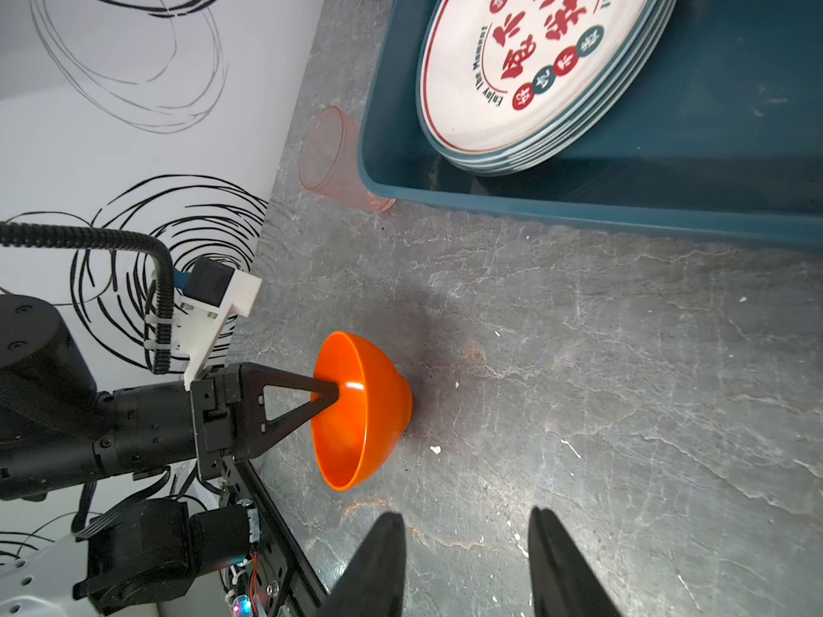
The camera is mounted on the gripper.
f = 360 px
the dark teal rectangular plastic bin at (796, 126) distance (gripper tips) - 9.2 in
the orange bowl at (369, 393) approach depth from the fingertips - 6.1 in
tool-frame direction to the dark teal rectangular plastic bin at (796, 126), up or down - up
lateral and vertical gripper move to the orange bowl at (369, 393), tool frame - 2.6 in left / 3.0 in down
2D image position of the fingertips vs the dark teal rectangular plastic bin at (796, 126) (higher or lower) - lower
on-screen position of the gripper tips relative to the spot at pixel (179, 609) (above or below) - above
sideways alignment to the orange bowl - 2.6 in left
